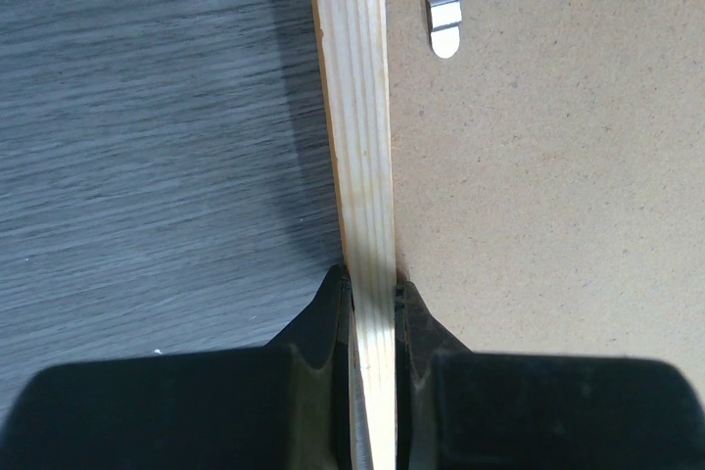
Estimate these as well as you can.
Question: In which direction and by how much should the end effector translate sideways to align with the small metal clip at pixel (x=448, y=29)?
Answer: For the small metal clip at pixel (x=448, y=29): 1.9 cm to the right.

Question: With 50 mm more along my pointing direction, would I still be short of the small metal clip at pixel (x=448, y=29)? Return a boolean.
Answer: False

